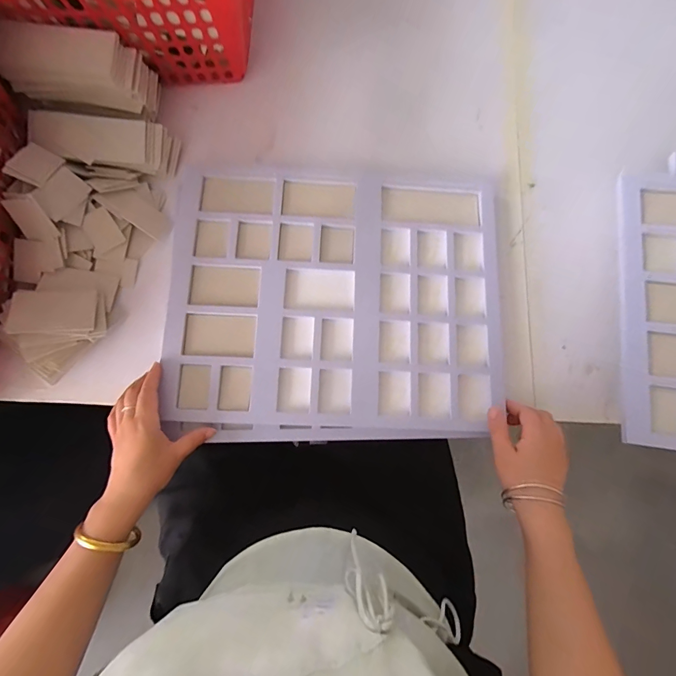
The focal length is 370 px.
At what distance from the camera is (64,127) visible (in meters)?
0.487

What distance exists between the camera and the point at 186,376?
46.0 cm

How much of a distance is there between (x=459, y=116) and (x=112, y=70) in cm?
47.8

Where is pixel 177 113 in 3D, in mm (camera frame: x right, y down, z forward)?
(-231, -322, 534)

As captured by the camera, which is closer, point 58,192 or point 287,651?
point 287,651

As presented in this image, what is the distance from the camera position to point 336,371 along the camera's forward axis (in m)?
0.464

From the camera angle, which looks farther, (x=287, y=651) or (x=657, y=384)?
(x=657, y=384)

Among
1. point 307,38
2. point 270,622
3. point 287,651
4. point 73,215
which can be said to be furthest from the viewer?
point 307,38

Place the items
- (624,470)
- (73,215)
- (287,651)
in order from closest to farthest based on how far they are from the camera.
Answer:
(287,651), (73,215), (624,470)

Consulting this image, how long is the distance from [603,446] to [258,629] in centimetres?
125.7

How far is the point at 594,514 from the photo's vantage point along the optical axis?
46.43 inches

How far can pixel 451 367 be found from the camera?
0.471 meters

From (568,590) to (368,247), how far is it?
0.417 meters

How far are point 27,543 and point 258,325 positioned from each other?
0.660 metres

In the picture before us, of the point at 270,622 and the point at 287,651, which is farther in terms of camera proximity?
the point at 270,622

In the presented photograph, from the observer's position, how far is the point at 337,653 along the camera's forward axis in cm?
23.1

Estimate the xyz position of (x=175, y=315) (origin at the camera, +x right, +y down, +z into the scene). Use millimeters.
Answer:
(-204, -28, 465)

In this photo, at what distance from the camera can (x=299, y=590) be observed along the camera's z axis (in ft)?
1.040

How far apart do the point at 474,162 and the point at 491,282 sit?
20.0cm

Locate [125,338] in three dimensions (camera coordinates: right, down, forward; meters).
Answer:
(-0.280, 0.001, 0.489)

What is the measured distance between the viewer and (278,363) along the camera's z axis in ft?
1.522

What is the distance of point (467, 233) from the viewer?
20.14 inches

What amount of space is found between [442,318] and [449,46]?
440 millimetres
